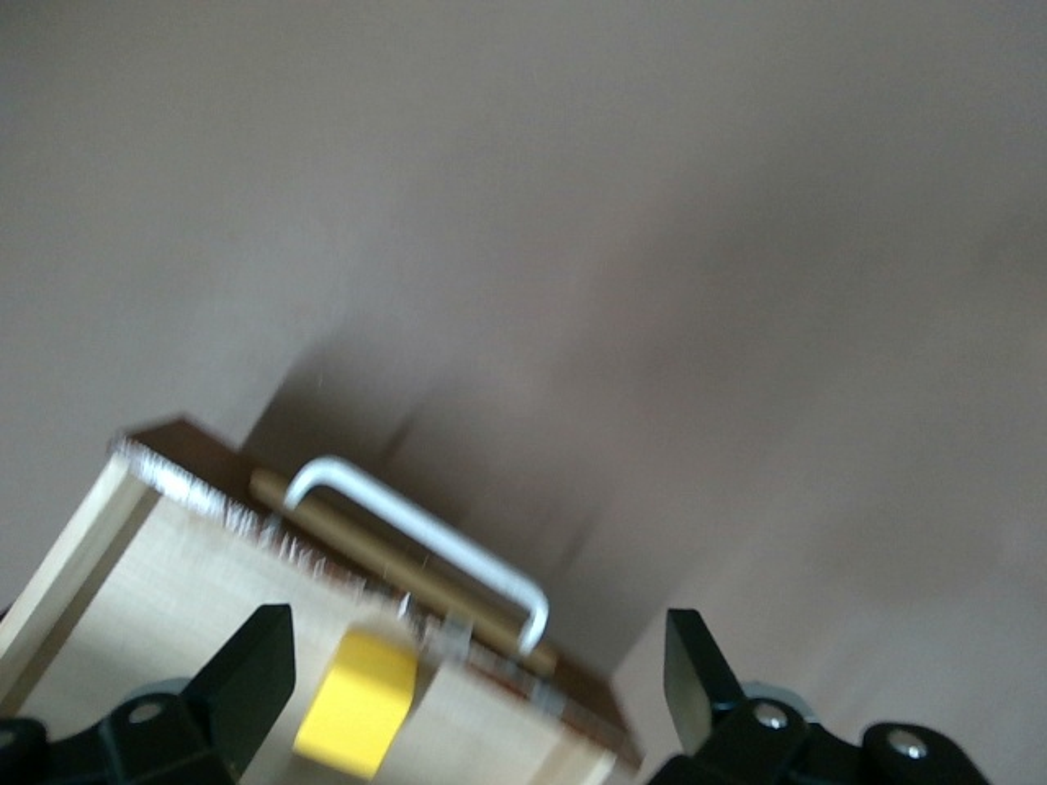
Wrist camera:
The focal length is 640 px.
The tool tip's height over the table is 34 centimeters.
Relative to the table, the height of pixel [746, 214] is 0 centimeters.
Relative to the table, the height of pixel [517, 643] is 15 centimeters.
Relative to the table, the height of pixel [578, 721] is 19 centimeters.
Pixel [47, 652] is 13 centimeters above the table.
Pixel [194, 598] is 12 centimeters above the table.
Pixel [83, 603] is 12 centimeters above the table.
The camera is 50 centimeters above the table.
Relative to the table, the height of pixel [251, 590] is 12 centimeters.
